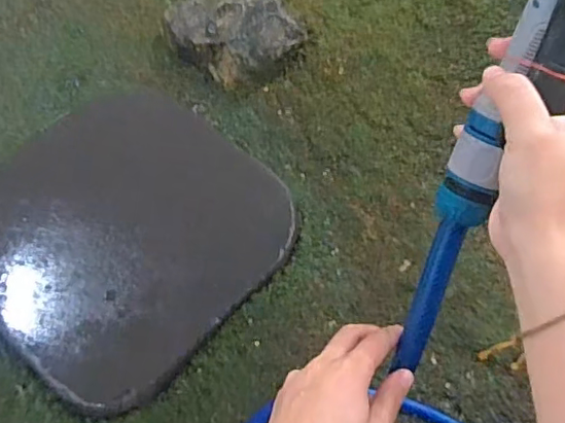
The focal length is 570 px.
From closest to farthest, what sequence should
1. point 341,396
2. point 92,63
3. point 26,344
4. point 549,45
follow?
point 549,45 < point 341,396 < point 26,344 < point 92,63

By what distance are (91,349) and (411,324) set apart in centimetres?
55.5

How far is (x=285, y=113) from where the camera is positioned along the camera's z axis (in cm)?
95.3

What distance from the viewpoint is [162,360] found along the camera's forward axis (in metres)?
0.81

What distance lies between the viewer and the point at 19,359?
0.84 metres

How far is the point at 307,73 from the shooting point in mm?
966

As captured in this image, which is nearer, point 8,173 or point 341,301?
point 341,301

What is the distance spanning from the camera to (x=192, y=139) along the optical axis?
2.906 feet

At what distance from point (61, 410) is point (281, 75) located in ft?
1.94

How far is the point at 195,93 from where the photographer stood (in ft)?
3.26

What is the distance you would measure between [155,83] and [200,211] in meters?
0.29

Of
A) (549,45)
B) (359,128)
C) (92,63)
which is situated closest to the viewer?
(549,45)

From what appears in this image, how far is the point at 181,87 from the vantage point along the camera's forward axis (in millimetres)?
1002

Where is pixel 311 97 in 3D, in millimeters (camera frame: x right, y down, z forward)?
(49, -195, 953)

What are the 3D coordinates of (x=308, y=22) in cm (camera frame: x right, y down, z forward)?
(4.6, -34.0, 99.5)

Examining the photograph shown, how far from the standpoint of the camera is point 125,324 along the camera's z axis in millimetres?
824

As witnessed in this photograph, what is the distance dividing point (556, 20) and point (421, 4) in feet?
2.29

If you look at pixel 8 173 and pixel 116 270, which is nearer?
pixel 116 270

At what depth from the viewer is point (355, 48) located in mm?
951

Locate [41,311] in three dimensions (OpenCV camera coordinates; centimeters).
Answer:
(-33.8, 13.7, 83.6)

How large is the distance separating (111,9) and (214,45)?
27.2 cm

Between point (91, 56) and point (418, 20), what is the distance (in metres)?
0.61

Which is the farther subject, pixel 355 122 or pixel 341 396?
pixel 355 122
